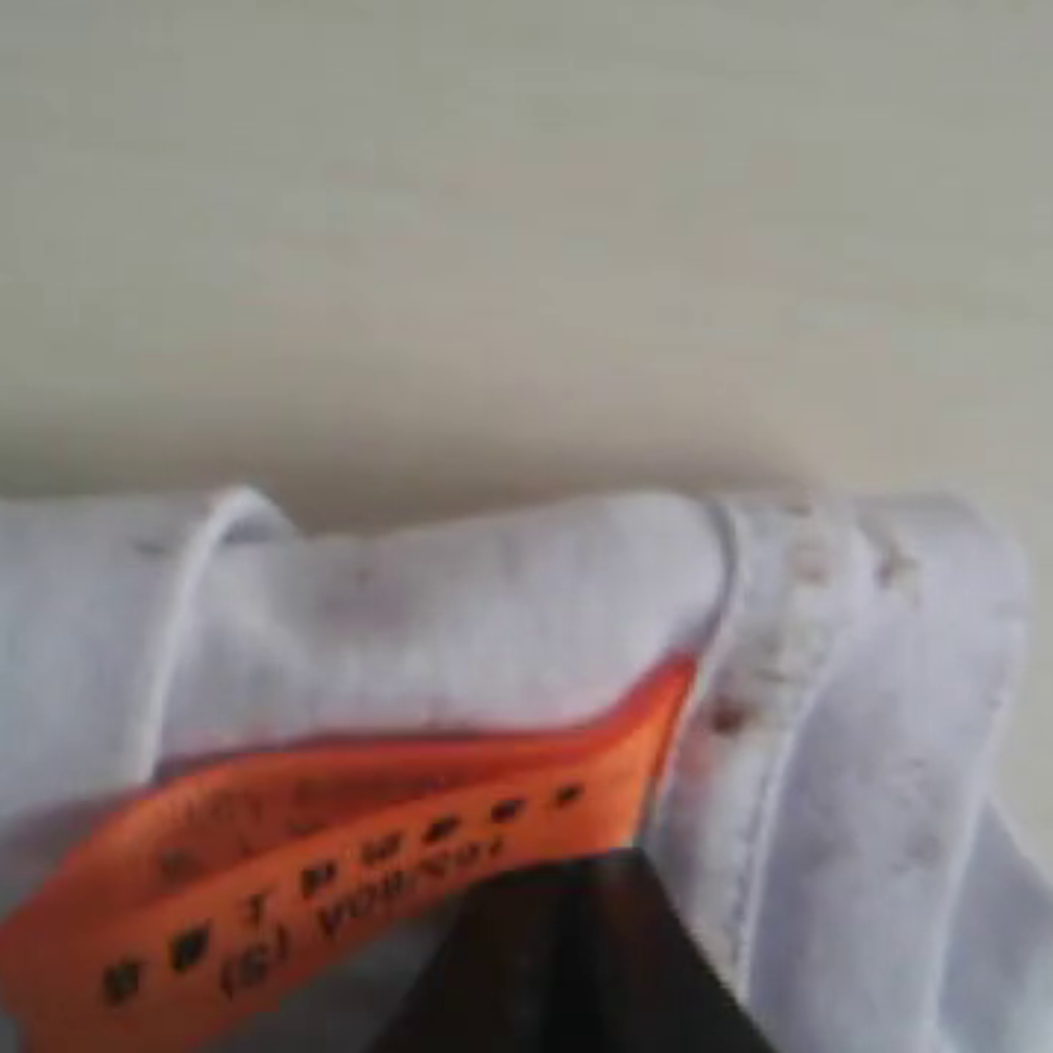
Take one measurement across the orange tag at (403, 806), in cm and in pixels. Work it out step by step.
Physical size ≈ 5.3 cm
Edge pixels: (1, 1003), (696, 664)
Apparent size = sqrt((696 - 1)^2 + (1003 - 664)^2) = 773 px
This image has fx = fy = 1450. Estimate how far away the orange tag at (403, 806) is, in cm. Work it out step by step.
Distance from the camera = focal length * physical size / apparent size = 1450 * 5.3 / 773 = 9.9 cm
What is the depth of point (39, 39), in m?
0.117
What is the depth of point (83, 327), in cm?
11.9
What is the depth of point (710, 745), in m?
0.111
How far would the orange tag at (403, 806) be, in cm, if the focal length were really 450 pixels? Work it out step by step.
Distance from the camera = focal length * physical size / apparent size = 450 * 5.3 / 773 = 3.1 cm
